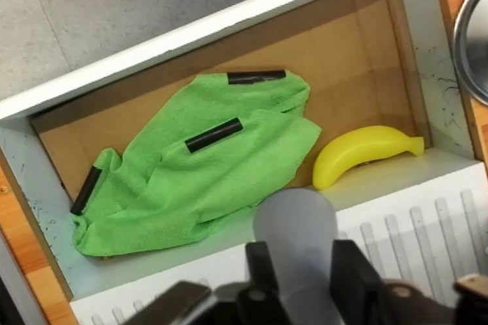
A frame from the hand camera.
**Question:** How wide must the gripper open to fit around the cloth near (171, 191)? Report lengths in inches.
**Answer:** About 4.6 inches

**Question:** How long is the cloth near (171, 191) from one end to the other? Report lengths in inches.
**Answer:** About 10.0 inches

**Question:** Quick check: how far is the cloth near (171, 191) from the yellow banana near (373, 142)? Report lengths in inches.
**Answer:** About 7.3 inches

